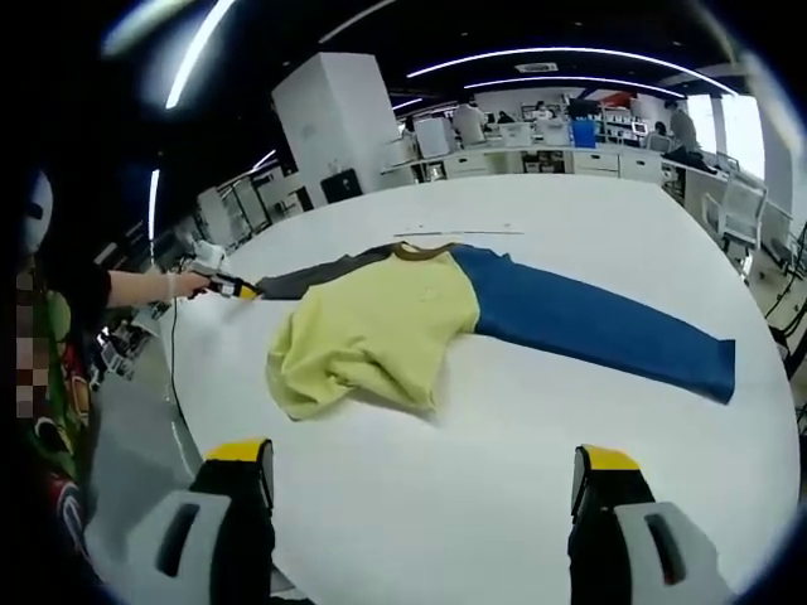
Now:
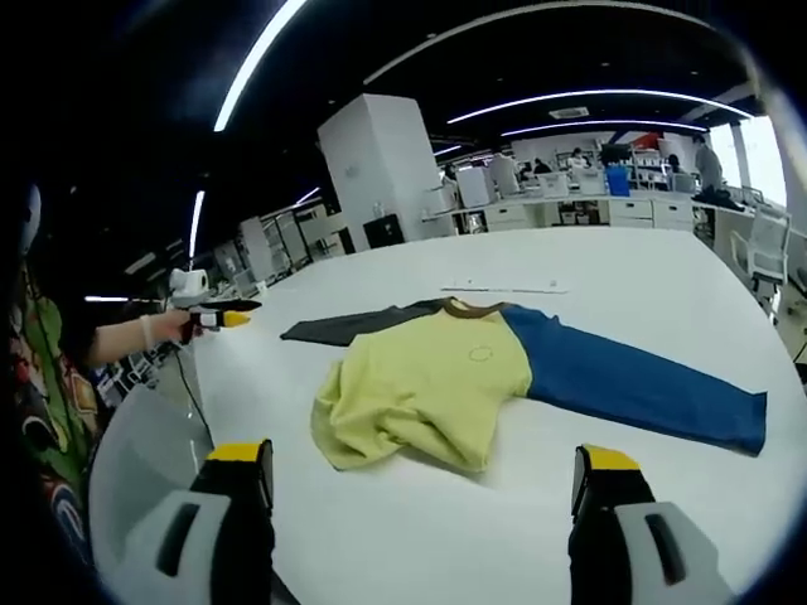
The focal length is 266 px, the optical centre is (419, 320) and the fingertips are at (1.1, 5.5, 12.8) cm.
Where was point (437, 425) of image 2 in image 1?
[383, 365]
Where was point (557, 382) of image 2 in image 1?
[507, 318]
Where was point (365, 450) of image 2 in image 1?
[316, 396]
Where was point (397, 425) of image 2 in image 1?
[345, 367]
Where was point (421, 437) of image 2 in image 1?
[369, 378]
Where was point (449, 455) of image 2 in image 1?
[395, 393]
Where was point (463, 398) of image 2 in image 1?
[409, 337]
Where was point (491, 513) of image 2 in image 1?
[441, 451]
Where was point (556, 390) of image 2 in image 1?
[506, 325]
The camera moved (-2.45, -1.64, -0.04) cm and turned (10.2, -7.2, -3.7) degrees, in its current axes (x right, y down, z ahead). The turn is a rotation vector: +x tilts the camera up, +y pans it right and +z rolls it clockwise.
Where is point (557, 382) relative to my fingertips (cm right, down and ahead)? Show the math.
Match in image 1: (507, 318)
Lens distortion: too large to triangulate
Depth ≈ 25.7 cm
Right of the camera ≈ 15.1 cm
Down from the camera ≈ 6.7 cm
From the fingertips = (right, down, depth) − fingertips = (15.1, 6.7, 25.7) − (1.1, 5.5, 12.8) = (14.0, 1.2, 12.9) cm
Would the fingertips close on that exact spot? no
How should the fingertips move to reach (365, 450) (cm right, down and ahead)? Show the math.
Match in image 1: (316, 396)
Lens distortion: too large to triangulate
Depth ≈ 23.2 cm
Right of the camera ≈ -5.3 cm
Down from the camera ≈ 12.6 cm
From the fingertips = (right, down, depth) − fingertips = (-5.3, 12.6, 23.2) − (1.1, 5.5, 12.8) = (-6.4, 7.1, 10.4) cm
Would the fingertips close on that exact spot? no
